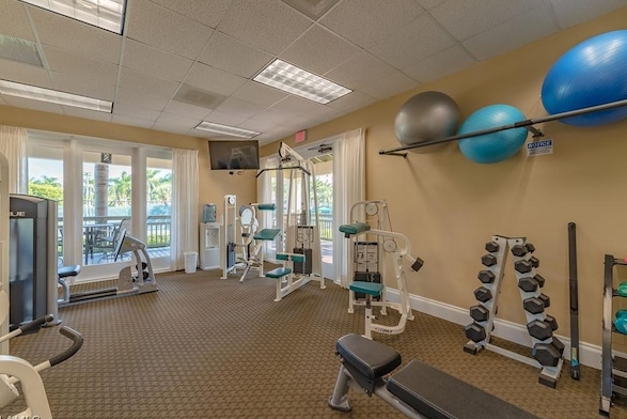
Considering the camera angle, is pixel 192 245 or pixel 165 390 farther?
pixel 192 245

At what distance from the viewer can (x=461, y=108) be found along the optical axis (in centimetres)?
297

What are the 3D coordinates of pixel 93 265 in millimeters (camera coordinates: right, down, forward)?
(-3999, 1013, 4688)

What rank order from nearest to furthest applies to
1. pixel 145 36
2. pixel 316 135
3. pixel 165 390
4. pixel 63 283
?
pixel 165 390
pixel 145 36
pixel 63 283
pixel 316 135

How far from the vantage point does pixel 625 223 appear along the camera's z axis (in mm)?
2073

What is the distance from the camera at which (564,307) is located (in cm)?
236

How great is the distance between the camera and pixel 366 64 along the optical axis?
111 inches

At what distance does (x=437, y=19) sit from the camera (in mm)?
2159

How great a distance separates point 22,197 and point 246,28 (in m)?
3.05

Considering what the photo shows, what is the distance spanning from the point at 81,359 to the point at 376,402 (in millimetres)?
2542

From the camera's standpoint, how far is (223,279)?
4.91 m

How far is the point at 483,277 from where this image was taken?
2.42m

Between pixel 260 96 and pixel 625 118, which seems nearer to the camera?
pixel 625 118

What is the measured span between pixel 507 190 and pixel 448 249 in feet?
2.91

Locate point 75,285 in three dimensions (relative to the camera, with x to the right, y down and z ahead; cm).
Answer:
(-407, 130, 441)

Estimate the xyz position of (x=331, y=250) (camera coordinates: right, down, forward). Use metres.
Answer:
(0.34, 0.78, 5.04)

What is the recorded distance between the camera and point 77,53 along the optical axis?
101 inches

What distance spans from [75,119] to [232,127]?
8.46ft

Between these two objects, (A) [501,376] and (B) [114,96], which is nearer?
(A) [501,376]

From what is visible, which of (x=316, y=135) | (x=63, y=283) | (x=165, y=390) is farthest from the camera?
(x=316, y=135)

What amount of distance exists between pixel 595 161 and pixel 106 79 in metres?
5.03

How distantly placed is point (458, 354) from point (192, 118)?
4.92 metres

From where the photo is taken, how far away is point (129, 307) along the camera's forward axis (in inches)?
138
